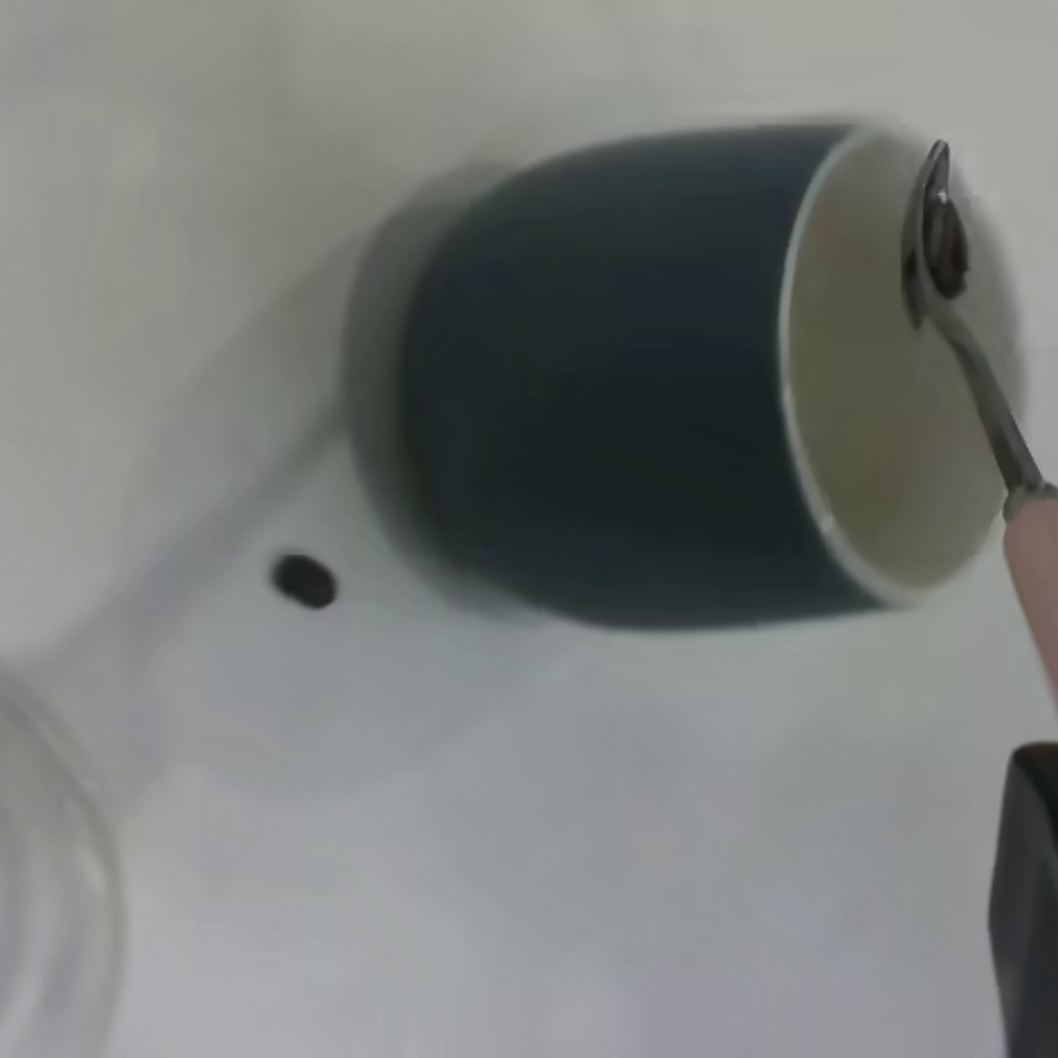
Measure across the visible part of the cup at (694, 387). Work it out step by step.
Physical size ≈ 8.8 cm
Edges: (664, 135), (723, 624)
Size in pixels = √((723 - 664)² + (624 - 135)²) = 493 px
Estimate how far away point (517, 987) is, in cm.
28.8
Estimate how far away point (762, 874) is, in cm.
35.3
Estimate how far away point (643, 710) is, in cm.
32.1
